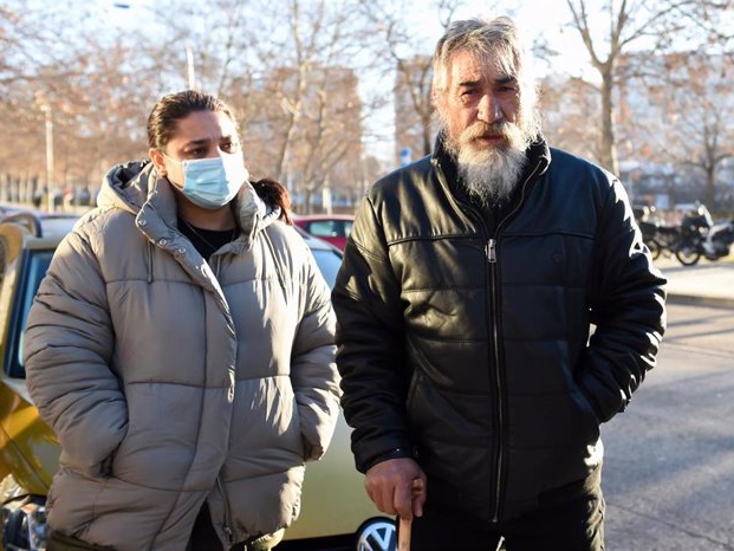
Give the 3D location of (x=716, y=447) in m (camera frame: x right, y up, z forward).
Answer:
(2.36, -1.16, 5.88)

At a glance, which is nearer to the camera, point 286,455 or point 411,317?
point 411,317

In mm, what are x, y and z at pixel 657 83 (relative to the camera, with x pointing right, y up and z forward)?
(8221, 5430, 24679)

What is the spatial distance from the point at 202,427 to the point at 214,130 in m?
0.90

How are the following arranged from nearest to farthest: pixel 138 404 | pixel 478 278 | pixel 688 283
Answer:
pixel 478 278, pixel 138 404, pixel 688 283

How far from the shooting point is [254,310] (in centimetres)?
252

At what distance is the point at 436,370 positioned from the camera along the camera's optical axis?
2.00 meters

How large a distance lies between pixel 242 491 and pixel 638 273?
1.24m

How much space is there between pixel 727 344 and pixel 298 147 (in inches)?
1661

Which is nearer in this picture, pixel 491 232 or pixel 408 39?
pixel 491 232

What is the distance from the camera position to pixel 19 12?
16.1m

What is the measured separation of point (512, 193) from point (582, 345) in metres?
0.38

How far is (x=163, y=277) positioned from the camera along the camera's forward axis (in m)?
2.41

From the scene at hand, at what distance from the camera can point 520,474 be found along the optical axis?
193 cm

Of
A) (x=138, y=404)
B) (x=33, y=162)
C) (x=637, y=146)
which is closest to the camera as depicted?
(x=138, y=404)

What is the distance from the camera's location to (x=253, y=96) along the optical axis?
37.1 m

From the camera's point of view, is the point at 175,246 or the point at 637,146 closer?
the point at 175,246

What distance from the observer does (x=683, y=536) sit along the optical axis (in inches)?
172

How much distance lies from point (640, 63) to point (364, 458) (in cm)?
2262

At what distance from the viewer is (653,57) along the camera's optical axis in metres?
22.0

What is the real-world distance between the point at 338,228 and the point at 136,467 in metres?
15.7

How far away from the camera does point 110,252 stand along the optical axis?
2.40m

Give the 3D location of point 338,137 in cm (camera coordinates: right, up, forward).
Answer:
(-144, 699, 4445)
